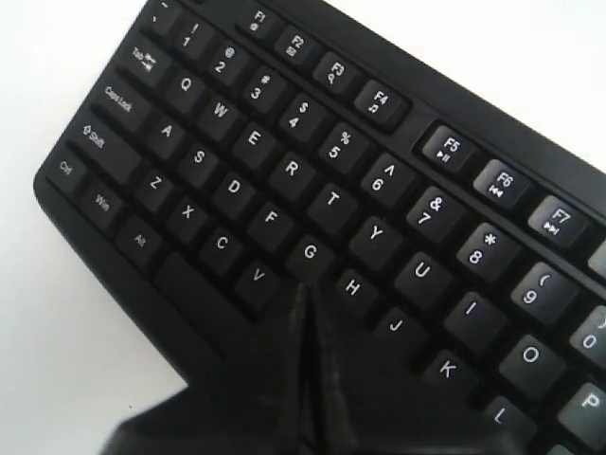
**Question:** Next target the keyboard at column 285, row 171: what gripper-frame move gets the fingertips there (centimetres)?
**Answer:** 0.7cm left, 2.7cm up, 6.2cm forward.

